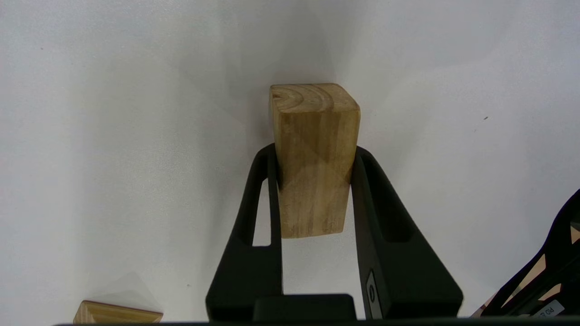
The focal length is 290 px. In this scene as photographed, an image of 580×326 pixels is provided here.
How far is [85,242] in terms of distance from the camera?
0.503 ft

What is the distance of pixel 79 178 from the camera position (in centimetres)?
13.2

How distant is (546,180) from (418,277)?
0.177 meters

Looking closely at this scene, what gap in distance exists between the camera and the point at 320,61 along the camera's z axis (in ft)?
0.395

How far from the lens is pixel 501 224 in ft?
0.665

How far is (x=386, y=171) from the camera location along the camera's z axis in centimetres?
15.9

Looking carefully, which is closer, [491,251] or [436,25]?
[436,25]

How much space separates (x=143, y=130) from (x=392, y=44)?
111 millimetres

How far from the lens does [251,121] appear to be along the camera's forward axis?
0.130 metres

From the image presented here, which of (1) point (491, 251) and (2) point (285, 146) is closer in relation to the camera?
(2) point (285, 146)

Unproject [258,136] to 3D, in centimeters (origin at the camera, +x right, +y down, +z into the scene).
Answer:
(-1.6, -1.4, 13.5)

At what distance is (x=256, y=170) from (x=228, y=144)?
3.5 cm

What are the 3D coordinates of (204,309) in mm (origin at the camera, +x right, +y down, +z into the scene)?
(-63, 99, 202)

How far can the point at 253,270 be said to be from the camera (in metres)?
0.070

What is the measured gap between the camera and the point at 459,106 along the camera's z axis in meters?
0.143

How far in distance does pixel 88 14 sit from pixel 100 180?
71 mm

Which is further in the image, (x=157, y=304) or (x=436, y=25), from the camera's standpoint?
(x=157, y=304)

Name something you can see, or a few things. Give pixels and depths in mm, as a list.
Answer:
- arch block (315, 158): 102 mm
